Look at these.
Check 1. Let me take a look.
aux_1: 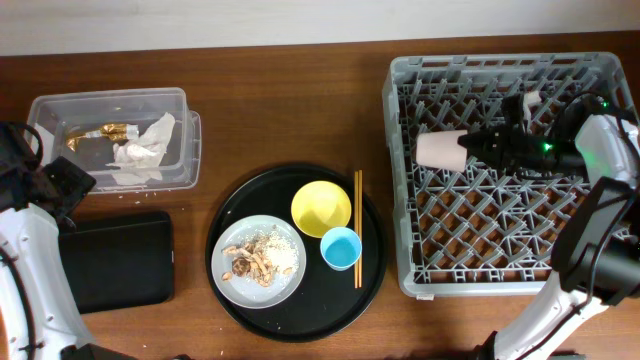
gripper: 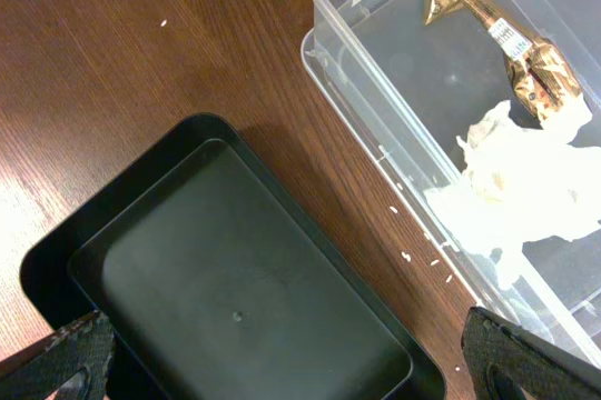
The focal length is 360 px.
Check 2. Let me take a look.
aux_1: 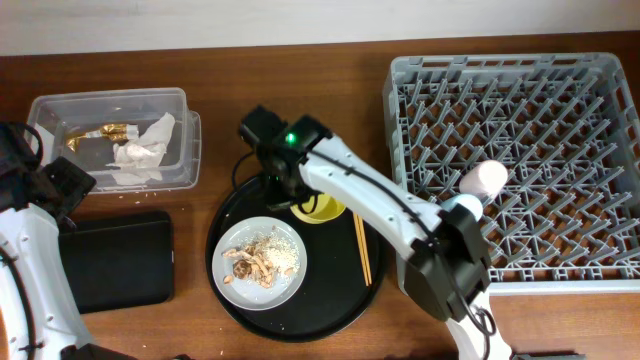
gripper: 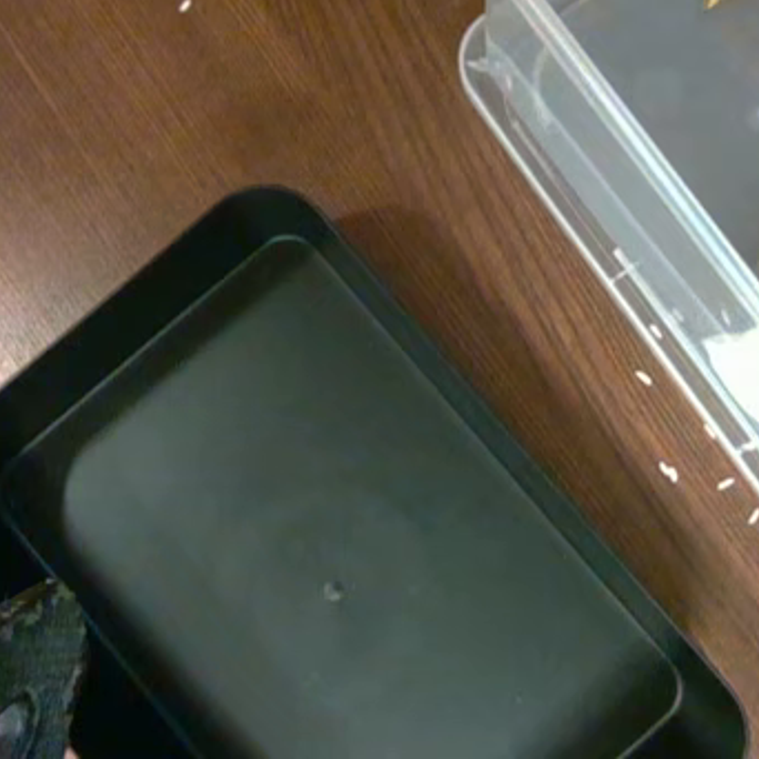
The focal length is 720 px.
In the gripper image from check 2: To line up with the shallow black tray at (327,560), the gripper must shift left.
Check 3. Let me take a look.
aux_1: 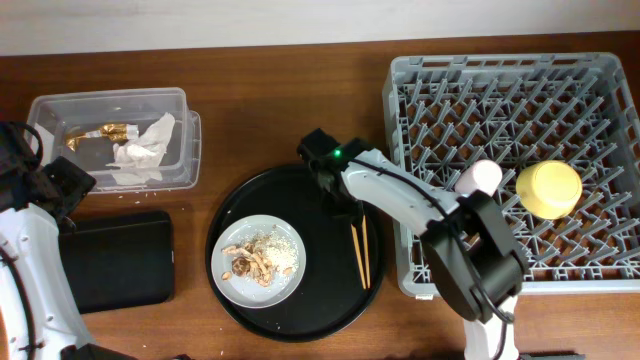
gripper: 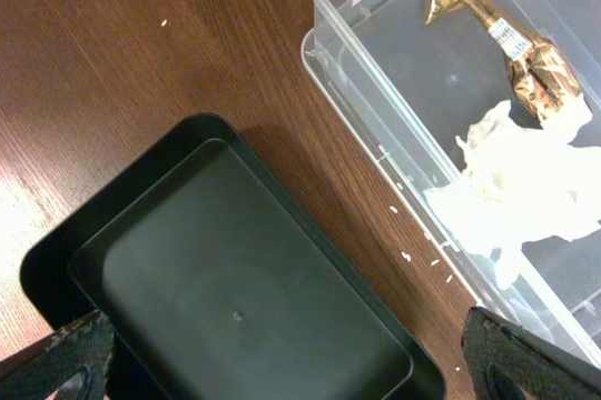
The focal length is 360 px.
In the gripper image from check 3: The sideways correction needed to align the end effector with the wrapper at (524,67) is 17.5cm right.
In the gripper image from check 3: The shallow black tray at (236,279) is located 20.5cm from the end effector's fingertips.
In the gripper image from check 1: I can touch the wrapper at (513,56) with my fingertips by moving 16.4cm right, 5.2cm up and 21.5cm forward.
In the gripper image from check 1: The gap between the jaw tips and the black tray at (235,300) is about 20.7cm.
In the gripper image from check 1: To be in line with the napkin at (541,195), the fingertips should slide 18.6cm right.
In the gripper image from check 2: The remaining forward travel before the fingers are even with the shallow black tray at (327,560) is 15.6cm.
